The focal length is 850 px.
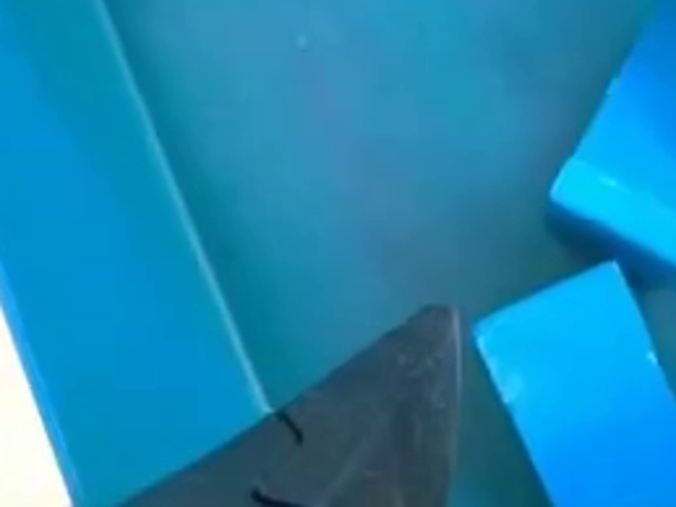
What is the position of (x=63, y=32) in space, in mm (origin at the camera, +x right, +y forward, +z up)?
(-57, 198, 48)

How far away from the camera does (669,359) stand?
0.174 m

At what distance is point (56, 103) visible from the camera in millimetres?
178

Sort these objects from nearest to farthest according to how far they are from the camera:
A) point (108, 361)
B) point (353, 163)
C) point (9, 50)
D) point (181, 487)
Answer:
point (181, 487), point (108, 361), point (9, 50), point (353, 163)

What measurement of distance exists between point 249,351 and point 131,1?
0.088 m

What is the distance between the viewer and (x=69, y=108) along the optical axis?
182 millimetres

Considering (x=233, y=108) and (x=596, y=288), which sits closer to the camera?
(x=596, y=288)

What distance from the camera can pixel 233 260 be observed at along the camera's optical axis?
0.650ft

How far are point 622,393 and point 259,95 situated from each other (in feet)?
0.348

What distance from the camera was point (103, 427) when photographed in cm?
13.6

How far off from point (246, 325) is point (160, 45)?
2.72 inches

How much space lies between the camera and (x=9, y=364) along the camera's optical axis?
0.207 m

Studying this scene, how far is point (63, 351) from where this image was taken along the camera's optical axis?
137 mm

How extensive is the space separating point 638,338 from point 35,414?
5.10 inches

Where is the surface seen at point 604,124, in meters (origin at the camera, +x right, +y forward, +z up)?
(0.056, 0.173, 0.027)

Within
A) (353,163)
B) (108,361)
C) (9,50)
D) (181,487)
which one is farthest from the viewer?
(353,163)

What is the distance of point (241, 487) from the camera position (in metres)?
0.066

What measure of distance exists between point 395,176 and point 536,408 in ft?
0.207

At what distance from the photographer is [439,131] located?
19.3 centimetres

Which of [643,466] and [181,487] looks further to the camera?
[643,466]

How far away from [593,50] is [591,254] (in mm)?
48

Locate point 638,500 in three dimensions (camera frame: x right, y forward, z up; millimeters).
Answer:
(59, 163, -49)

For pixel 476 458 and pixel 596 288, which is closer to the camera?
pixel 596 288
